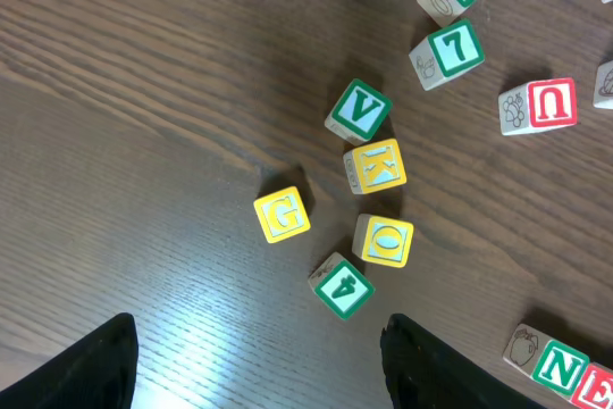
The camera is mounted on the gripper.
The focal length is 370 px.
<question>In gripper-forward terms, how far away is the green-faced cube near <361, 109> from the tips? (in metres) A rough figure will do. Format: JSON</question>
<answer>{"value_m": 0.17}</answer>
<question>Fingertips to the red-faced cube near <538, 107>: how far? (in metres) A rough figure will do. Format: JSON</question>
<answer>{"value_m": 0.25}</answer>
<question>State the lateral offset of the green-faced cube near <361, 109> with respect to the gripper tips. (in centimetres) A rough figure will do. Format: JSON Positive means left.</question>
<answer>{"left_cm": -7}</answer>
